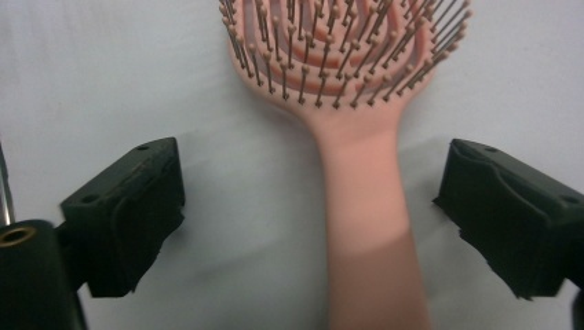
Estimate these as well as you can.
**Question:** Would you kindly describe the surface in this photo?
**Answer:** It is a plain, pale white or light grey surface.

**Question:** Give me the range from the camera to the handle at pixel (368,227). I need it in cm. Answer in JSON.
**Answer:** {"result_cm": 7.4}

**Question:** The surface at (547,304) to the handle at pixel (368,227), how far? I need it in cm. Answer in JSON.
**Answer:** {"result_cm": 7.5}

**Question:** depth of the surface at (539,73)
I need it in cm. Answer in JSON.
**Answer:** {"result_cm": 10.8}

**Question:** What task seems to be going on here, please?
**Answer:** The gripper seems to be positioned to pick up a hairbrush, with its open jaws on either side of the handle.

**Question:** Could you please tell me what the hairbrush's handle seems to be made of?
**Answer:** It seems to be made of smooth plastic.

